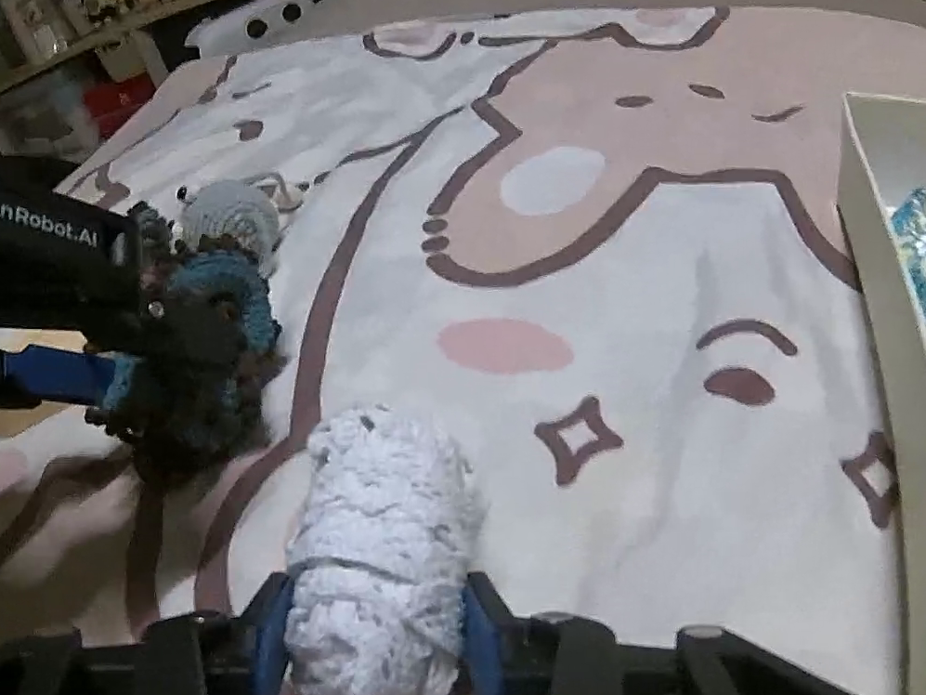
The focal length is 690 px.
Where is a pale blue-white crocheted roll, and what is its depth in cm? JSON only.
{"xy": [384, 572], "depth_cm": 12.2}
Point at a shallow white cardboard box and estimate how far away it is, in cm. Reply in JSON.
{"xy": [876, 256], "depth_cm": 17.8}
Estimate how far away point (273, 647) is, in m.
0.11
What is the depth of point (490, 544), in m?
0.19
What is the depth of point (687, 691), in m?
0.08
